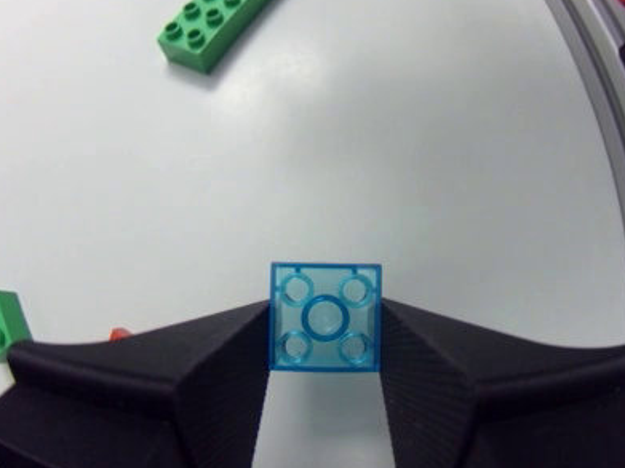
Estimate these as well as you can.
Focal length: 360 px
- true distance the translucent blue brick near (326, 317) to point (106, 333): 11.8 centimetres
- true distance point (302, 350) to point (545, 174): 15.3 centimetres
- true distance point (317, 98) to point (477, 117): 8.3 centimetres
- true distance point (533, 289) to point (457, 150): 7.8 centimetres
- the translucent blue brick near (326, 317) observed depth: 9.8 centimetres
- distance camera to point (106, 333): 15.0 centimetres
